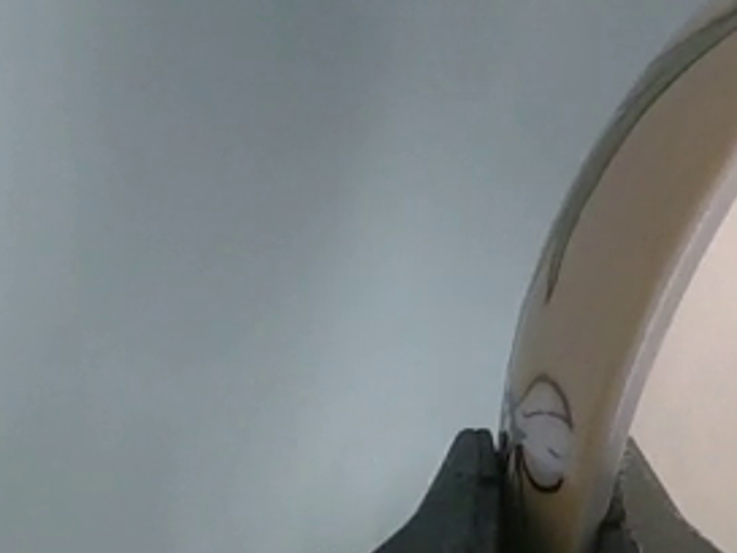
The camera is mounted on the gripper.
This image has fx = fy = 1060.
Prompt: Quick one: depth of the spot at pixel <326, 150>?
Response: 33.3 cm

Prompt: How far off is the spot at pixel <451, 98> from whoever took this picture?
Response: 33.1 cm

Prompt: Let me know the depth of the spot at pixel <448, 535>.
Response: 10.2 cm

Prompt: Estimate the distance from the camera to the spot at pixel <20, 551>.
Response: 35.1 cm

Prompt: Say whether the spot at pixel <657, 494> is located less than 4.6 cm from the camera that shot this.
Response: no

